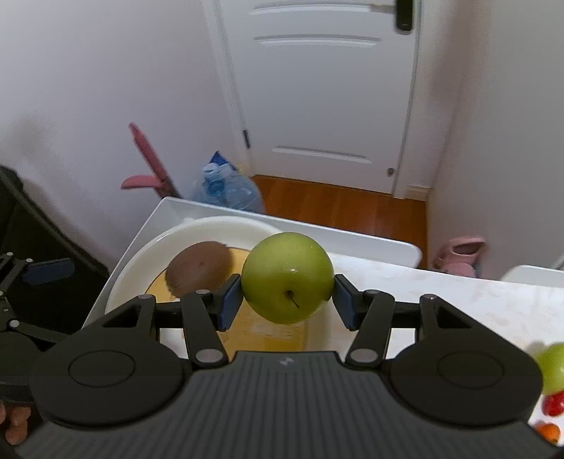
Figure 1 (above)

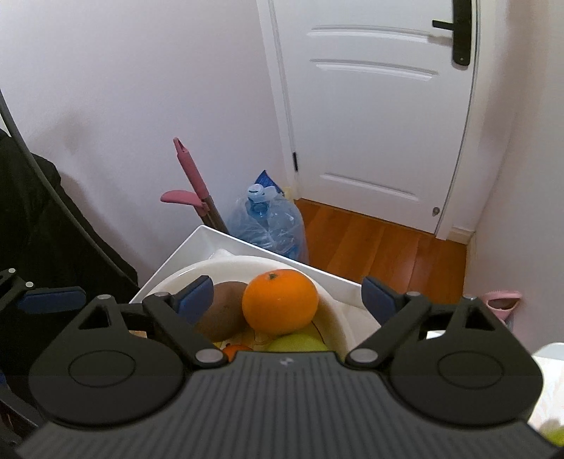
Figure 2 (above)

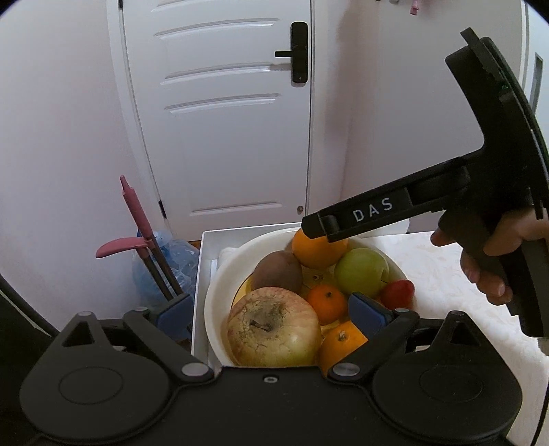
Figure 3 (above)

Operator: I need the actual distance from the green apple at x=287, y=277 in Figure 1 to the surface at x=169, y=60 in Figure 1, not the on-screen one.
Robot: 94.1 centimeters
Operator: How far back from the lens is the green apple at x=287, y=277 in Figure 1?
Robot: 11.5 centimeters
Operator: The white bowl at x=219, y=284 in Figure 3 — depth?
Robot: 23.8 centimeters
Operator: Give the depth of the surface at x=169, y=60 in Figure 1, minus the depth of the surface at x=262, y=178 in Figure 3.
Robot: -48.5 centimeters
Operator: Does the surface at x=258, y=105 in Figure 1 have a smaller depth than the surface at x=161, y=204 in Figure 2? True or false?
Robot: False
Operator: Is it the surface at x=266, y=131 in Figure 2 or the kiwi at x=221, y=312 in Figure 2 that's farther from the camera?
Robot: The surface at x=266, y=131 in Figure 2
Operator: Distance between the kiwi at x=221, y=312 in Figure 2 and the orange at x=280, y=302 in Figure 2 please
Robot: 5.5 centimeters
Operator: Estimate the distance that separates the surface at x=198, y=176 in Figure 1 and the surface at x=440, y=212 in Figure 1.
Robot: 104.1 centimeters
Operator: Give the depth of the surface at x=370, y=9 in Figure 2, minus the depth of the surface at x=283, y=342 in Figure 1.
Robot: 46.1 centimeters
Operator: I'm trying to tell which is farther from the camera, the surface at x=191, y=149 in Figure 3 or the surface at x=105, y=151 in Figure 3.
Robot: The surface at x=191, y=149 in Figure 3
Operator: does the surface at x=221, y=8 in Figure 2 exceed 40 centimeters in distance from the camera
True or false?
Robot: True
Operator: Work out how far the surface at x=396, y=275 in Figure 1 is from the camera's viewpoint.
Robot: 22.5 centimeters
